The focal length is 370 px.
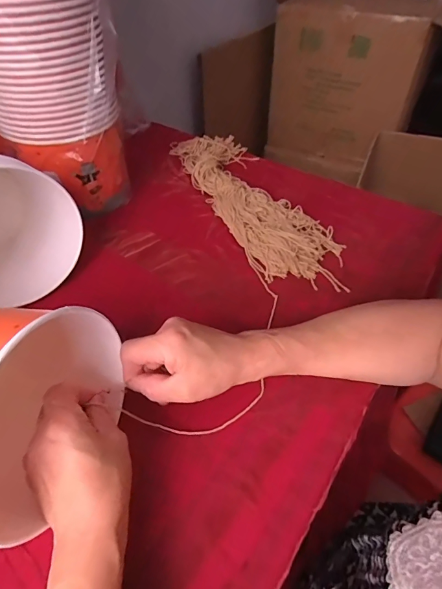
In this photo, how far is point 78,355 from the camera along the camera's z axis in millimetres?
345

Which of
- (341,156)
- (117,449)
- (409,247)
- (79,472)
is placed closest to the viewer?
(79,472)

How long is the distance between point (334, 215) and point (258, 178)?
0.519ft

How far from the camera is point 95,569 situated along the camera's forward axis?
0.232m

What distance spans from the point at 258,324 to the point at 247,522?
202 mm

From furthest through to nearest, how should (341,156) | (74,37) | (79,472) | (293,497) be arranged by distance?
(341,156)
(74,37)
(293,497)
(79,472)

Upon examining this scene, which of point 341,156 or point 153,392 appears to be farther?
point 341,156

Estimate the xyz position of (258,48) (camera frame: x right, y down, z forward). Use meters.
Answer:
(0.119, -0.785, 1.183)

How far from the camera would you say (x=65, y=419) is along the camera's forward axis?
0.271 meters

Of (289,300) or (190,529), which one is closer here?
(190,529)

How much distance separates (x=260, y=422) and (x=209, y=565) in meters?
0.120

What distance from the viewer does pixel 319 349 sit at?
1.132 ft

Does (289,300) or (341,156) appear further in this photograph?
(341,156)

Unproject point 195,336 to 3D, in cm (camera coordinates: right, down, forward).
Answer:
(-2.2, 3.7, 32.5)

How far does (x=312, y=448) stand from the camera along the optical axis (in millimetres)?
342

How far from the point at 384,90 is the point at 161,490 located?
1.283m

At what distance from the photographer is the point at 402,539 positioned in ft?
0.862

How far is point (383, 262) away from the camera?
50.8 cm

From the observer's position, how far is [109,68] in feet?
1.547

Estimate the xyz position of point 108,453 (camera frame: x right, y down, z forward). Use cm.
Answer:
(-8.3, 11.7, 27.4)

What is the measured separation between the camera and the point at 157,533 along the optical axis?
0.944 ft

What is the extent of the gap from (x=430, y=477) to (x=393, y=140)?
83.3 centimetres

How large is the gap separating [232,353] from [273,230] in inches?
9.40
